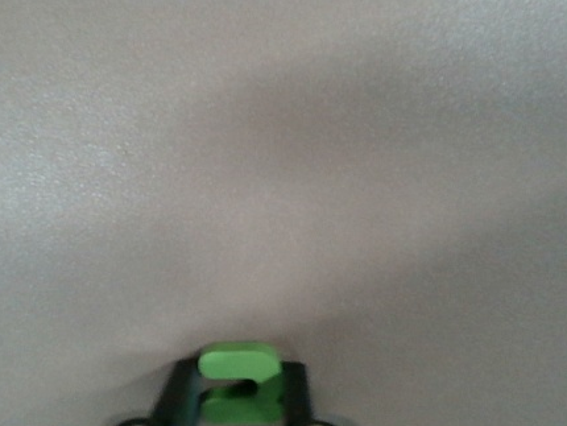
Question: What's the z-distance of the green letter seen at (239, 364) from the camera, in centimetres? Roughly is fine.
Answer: Roughly 15 cm.

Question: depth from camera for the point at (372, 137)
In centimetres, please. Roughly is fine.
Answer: Around 15 cm.

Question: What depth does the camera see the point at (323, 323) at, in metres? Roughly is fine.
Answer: The camera is 0.16 m from the point at (323, 323).

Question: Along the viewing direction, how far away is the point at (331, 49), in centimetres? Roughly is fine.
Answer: 14 cm from the camera.

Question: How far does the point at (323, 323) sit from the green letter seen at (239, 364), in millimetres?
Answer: The distance is about 28 mm.

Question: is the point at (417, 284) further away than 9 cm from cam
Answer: Yes.

